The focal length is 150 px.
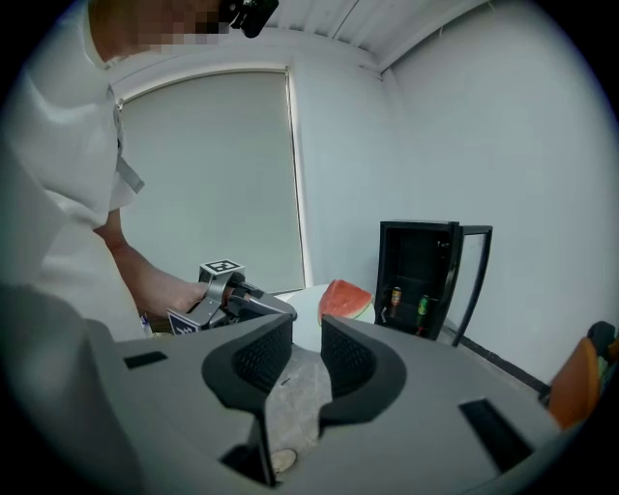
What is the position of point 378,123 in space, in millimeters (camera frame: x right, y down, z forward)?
(631, -1122, 1027)

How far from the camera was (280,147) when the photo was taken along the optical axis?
1.015m

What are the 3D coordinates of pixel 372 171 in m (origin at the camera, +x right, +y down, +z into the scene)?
(0.529, -0.623, 1.088)

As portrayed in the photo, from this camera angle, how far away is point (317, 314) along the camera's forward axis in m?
0.221

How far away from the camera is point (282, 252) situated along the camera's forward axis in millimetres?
1178

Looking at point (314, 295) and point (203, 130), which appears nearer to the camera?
point (314, 295)

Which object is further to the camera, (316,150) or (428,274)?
(316,150)

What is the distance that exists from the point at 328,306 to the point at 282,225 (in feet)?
3.251

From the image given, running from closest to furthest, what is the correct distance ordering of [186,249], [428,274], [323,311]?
[323,311] → [428,274] → [186,249]

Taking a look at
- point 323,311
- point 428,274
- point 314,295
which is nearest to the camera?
point 323,311

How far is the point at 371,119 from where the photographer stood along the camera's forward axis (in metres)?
1.005

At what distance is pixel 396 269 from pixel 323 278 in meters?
0.545

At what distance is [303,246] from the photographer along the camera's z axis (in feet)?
3.874

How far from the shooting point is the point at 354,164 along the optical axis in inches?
40.67

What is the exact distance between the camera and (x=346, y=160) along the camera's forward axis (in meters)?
1.010

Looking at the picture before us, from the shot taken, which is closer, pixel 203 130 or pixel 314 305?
pixel 314 305

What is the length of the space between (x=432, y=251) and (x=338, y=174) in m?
0.828

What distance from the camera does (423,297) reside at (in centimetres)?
77.1

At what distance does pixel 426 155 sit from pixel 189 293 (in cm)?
165.6

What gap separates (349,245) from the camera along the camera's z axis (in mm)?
1151

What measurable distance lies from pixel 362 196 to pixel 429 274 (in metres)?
0.747

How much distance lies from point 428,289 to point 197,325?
1.104 metres

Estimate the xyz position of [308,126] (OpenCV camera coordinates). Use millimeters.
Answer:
(-9, -871, 887)
